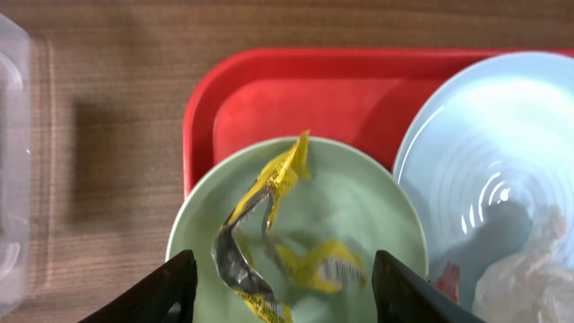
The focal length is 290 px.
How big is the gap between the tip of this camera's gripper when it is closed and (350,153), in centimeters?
6.3

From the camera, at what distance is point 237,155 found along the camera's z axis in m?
0.128

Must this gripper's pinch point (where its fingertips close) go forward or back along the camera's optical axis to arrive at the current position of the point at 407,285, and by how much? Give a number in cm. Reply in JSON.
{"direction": "back", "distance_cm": 2.4}

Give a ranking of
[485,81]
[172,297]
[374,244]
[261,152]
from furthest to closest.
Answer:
[485,81]
[374,244]
[261,152]
[172,297]

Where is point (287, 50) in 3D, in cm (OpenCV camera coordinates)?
(0.0, -6.5, 16.8)

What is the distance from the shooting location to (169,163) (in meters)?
0.177

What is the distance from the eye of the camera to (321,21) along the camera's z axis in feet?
0.619

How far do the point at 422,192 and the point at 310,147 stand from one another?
0.289 ft

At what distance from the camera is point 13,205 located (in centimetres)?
16.3

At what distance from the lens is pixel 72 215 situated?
171 mm

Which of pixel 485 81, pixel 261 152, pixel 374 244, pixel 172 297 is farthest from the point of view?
pixel 485 81

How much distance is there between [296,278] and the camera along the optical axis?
0.556 ft

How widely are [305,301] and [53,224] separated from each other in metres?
0.155

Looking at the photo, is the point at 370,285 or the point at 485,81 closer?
the point at 370,285

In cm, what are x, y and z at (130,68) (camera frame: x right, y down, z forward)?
(-9.6, -5.8, 17.7)

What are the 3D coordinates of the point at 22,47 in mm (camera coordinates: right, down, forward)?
(-154, -67, 168)

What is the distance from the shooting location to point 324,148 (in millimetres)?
138

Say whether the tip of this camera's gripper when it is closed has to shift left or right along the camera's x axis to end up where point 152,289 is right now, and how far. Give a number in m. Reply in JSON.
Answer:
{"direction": "left", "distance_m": 0.031}

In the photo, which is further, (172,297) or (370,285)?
(370,285)

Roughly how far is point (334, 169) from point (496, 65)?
124mm

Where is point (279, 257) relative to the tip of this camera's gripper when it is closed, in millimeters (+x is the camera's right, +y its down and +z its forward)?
(-4, 21, 74)

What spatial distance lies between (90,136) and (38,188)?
0.136 ft

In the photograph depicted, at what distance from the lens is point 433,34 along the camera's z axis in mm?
195

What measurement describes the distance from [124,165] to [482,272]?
0.765ft

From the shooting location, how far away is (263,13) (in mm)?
186

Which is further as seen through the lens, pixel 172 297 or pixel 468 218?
pixel 468 218

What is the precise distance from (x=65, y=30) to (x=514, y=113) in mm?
288
